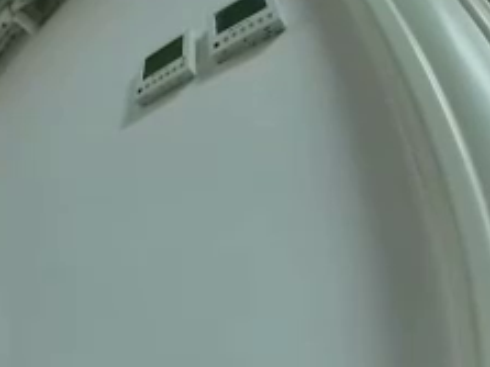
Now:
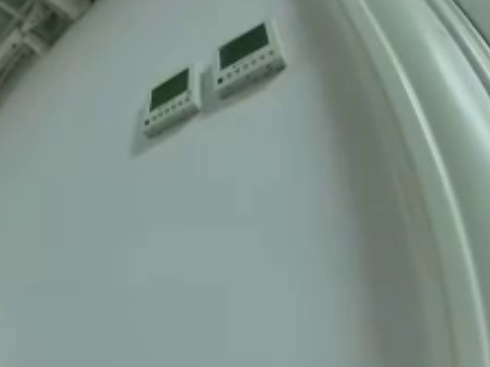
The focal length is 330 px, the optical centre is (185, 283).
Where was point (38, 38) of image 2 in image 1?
[28, 17]
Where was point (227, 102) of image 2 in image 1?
[224, 66]
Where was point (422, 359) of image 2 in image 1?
[438, 332]
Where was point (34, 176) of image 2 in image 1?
[24, 156]
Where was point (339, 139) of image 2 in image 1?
[343, 102]
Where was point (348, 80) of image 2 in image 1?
[351, 43]
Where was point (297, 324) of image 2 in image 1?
[301, 296]
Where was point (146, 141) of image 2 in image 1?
[138, 111]
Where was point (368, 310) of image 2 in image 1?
[378, 281]
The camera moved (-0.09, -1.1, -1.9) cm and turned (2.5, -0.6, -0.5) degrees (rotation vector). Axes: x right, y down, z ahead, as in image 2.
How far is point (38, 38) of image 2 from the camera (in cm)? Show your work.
In image 1: (28, 17)
Lens distortion: too large to triangulate
Estimated depth ~ 96.0 cm
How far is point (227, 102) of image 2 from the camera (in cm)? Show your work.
In image 1: (224, 66)
Lens distortion: too large to triangulate
Estimated depth ~ 35.9 cm
